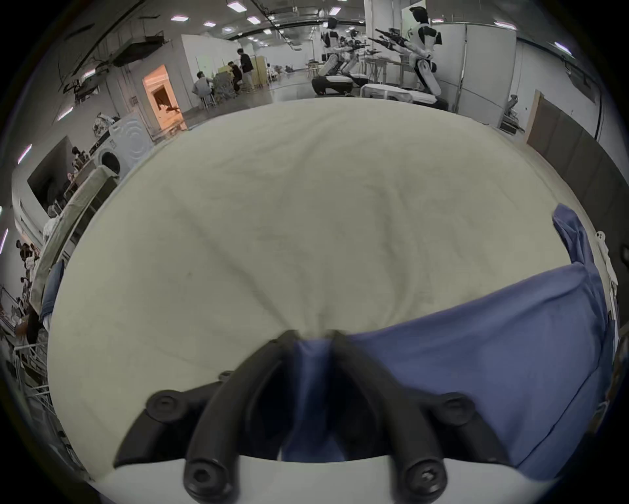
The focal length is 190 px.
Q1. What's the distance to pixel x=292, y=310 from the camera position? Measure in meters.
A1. 0.127 m

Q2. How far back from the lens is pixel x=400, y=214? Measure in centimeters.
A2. 16.9 cm

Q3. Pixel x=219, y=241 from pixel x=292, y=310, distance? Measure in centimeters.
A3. 10.4 cm

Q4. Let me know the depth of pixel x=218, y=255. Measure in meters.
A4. 0.161 m

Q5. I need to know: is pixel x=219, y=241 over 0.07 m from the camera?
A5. yes

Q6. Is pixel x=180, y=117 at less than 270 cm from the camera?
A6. no

